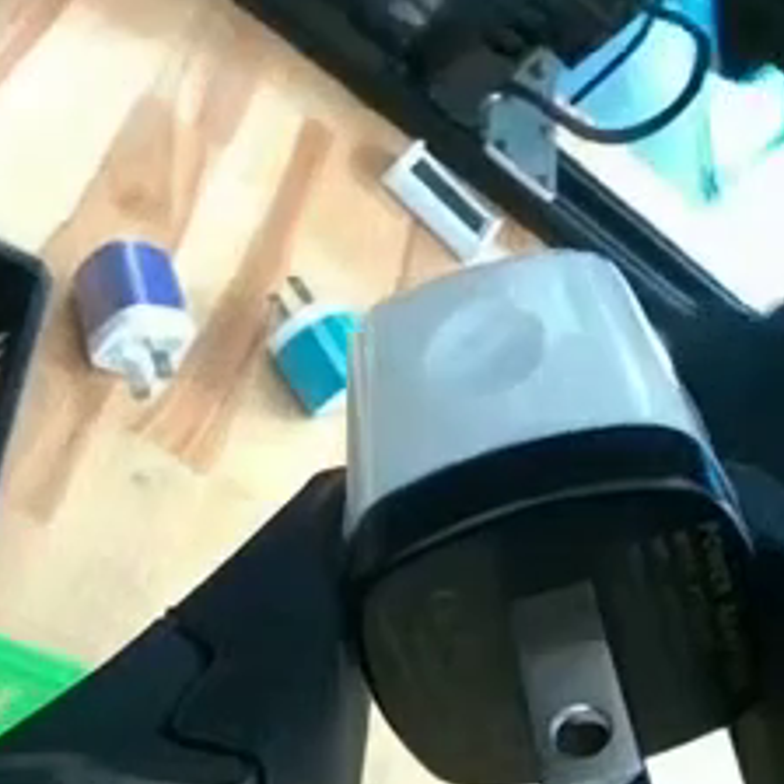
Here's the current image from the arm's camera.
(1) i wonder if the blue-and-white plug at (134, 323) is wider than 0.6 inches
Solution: Yes.
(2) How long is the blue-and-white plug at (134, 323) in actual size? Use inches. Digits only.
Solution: 2.0
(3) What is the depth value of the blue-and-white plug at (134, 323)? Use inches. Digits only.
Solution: 14.4
